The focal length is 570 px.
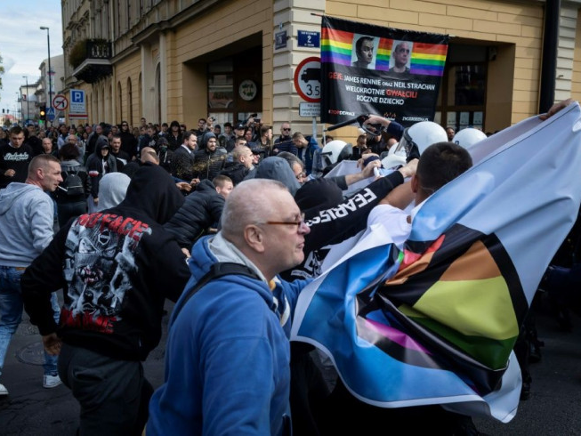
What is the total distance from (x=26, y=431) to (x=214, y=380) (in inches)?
117

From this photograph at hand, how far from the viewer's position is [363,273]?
7.24 feet

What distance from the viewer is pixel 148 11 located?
910 inches

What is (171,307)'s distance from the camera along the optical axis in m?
6.71

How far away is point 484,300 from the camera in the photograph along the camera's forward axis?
2.17 meters

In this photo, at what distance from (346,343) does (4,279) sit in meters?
3.17

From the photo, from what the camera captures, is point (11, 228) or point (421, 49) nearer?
point (11, 228)

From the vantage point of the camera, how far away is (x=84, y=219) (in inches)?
109

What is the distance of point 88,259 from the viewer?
8.78ft

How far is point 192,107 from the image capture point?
67.2 ft

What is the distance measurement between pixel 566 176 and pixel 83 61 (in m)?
35.5

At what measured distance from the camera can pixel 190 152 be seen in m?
9.73

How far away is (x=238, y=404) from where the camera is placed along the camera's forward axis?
148 centimetres

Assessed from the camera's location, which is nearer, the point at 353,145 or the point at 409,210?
the point at 409,210

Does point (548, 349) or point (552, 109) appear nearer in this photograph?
point (552, 109)

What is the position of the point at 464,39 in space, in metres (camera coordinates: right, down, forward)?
(4.67, -4.78, 15.44)

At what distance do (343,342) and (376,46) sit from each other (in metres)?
10.2

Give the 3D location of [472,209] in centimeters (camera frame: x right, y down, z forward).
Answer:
(73, -3, 229)

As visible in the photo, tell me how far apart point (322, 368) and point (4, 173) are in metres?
7.13

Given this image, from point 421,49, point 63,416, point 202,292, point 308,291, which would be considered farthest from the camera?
point 421,49

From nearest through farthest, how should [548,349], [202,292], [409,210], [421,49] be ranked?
[202,292], [409,210], [548,349], [421,49]

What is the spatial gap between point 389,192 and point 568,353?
11.1 feet

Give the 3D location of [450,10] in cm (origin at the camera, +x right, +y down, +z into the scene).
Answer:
(407, -529, 1466)
